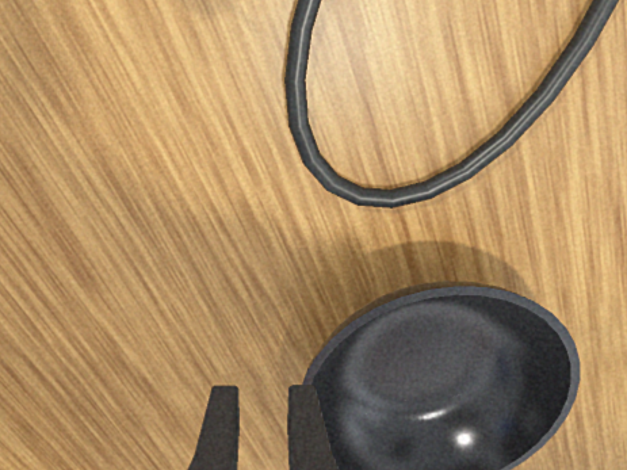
- Compute the depth of the spot at pixel (125, 335) in camera coordinates. Answer in a sentence.
- Measured from the camera, the spot at pixel (125, 335) is 18.8 centimeters away.
- For the log: distance between the spot at pixel (125, 35) and the bowl located at (443, 386)? Reply in plain English.
- Straight-line distance, the spot at pixel (125, 35) to the bowl located at (443, 386): 16.3 centimeters.
- How far away does the bowl located at (443, 386) sit from the point where this was shot? Answer in a sentence.
- In camera coordinates, the bowl located at (443, 386) has a depth of 20.8 centimeters.
- Which object, the spot at pixel (165, 41) or the spot at pixel (188, 289), has more distance to the camera? Answer in a sentence.
- Of the spot at pixel (165, 41) and the spot at pixel (188, 289), the one sitting further away is the spot at pixel (188, 289).
- Please tell me the depth of the spot at pixel (107, 389) as seen from the camera. Answer in a sentence.
- The camera is separated from the spot at pixel (107, 389) by 19.9 centimeters.
